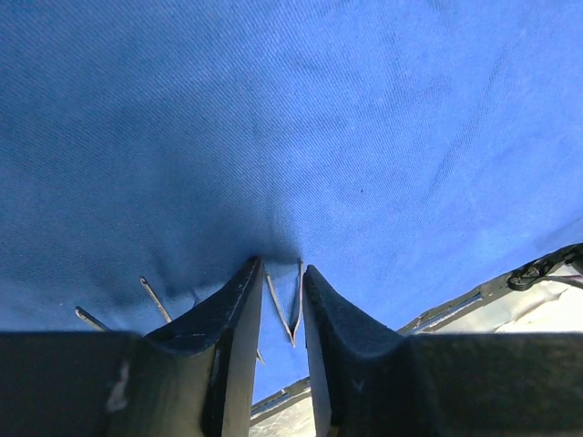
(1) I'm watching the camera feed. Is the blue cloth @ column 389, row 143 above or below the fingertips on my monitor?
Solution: Above.
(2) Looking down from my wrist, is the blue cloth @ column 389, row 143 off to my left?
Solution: No.
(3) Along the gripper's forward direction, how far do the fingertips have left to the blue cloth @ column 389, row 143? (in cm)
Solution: 1.9
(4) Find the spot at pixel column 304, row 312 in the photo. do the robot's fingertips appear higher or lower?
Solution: Higher.
